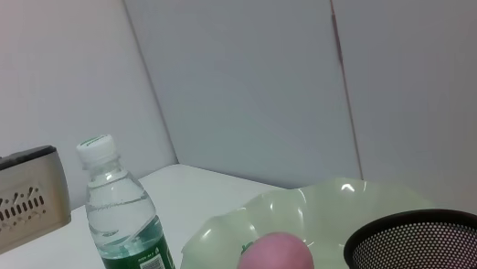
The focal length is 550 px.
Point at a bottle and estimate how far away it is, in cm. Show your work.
Pixel: (124, 223)
Edges: (96, 245), (159, 222)
Size in pixels = sqrt((159 - 96)^2 + (245 - 222)^2) = 67 px
Actual size ≈ 5.7 cm
Distance from the camera = focal length * actual size / size in pixels = 550 * 5.7 / 67 = 46.8 cm
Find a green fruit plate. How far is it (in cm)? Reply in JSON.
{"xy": [323, 213], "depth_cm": 54.3}
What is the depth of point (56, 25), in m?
0.814
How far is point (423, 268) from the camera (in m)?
0.356
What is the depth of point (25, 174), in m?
0.290
